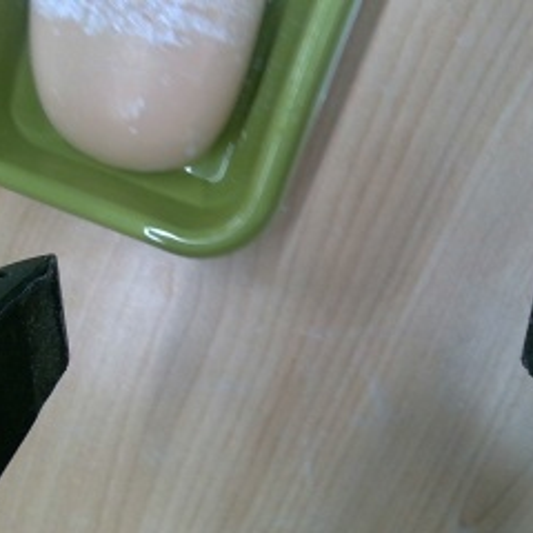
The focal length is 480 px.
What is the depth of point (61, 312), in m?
0.10
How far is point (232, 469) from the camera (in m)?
0.18
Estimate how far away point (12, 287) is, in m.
0.08
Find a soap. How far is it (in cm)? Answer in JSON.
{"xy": [141, 76], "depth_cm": 11.3}
